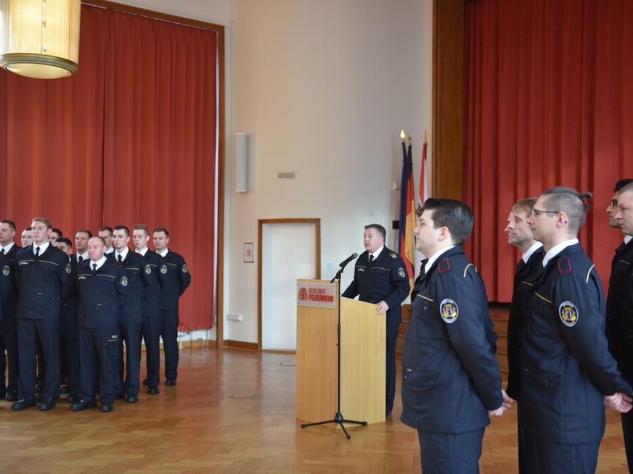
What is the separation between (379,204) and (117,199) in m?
3.78

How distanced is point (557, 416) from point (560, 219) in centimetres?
78

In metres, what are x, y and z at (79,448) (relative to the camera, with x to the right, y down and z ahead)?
(-1.67, 1.49, 4.47)

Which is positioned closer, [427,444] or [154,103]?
[427,444]

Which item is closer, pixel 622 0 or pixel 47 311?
pixel 47 311

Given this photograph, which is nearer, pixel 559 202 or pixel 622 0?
pixel 559 202

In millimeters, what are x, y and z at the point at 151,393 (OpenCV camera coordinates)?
(-1643, 1557, 6320)

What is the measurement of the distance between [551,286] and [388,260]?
286 cm

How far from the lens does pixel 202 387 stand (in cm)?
670

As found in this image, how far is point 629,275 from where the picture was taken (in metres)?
2.92

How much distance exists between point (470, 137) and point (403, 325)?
2781 millimetres

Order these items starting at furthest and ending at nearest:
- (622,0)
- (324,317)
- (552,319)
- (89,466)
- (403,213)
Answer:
(403,213) > (622,0) > (324,317) > (89,466) > (552,319)

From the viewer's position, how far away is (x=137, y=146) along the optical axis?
9345 mm

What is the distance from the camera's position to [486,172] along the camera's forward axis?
8557mm

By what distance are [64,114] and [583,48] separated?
6.80 m

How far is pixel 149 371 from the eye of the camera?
6489 mm

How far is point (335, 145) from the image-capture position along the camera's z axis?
29.7 ft

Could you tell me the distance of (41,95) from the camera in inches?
337

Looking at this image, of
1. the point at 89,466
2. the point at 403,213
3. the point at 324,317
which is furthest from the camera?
the point at 403,213

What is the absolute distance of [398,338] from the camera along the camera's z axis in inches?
334

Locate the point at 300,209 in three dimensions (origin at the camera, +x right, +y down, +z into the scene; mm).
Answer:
(-236, -395, 9182)

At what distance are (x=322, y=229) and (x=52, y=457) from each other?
17.7ft

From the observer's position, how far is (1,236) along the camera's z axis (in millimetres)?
5985
